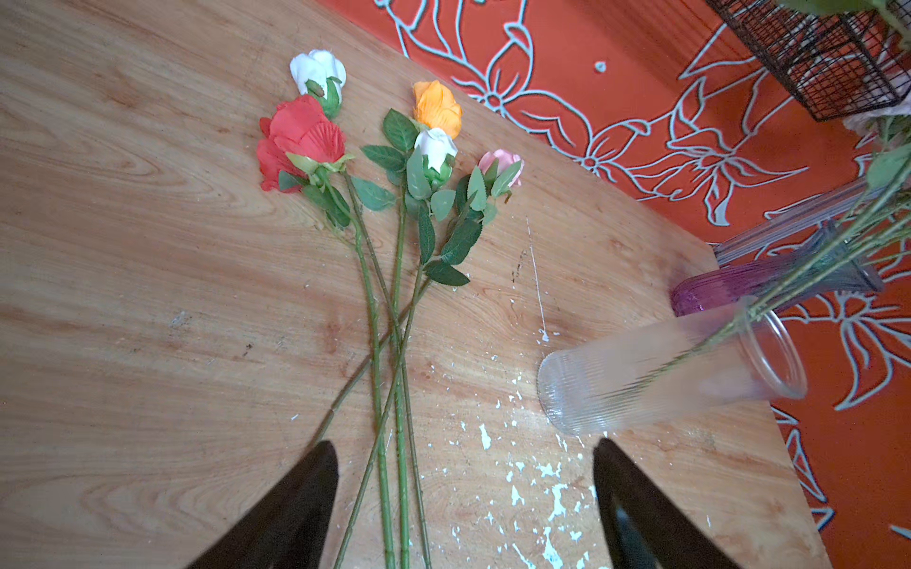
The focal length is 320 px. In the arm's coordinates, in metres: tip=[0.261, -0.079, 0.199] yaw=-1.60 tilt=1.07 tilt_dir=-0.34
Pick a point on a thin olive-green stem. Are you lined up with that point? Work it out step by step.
Thin olive-green stem: at (377, 441)
Where the gripper would land, going straight down: (338, 467)
Error right in the image ≈ 0.025 m
Error up in the image ≈ 0.016 m
Image right, in the arm's axes = (cos(yaw), sin(yaw)) = (cos(-1.60), sin(-1.60)) = (-0.029, -1.000)
Image up, in the arm's axes = (-sin(yaw), cos(yaw)) = (1.000, -0.029)
Move = error right × image right + error up × image up = 0.025 × (-0.029, -1.000) + 0.016 × (1.000, -0.029) = (0.015, -0.025) m
New position = tip + move = (0.261, -0.079) + (0.015, -0.025) = (0.276, -0.104) m
Length of the move = √(0.015² + (-0.025)²) = 0.029 m
Lined up (within 0.02 m)? 0.029 ≥ 0.02, so no
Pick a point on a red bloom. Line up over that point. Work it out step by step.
Red bloom: at (299, 131)
Where the gripper would land, going straight down: (338, 467)
Error right in the image ≈ -0.085 m
Error up in the image ≈ 0.242 m
Image right, in the arm's axes = (cos(yaw), sin(yaw)) = (cos(-1.60), sin(-1.60)) = (-0.029, -1.000)
Image up, in the arm's axes = (-sin(yaw), cos(yaw)) = (1.000, -0.029)
Move = error right × image right + error up × image up = -0.085 × (-0.029, -1.000) + 0.242 × (1.000, -0.029) = (0.244, 0.078) m
New position = tip + move = (0.261, -0.079) + (0.244, 0.078) = (0.505, -0.001) m
Length of the move = √(0.244² + 0.078²) = 0.256 m
Lined up already (within 0.02 m)? 0.256 ≥ 0.02, so no
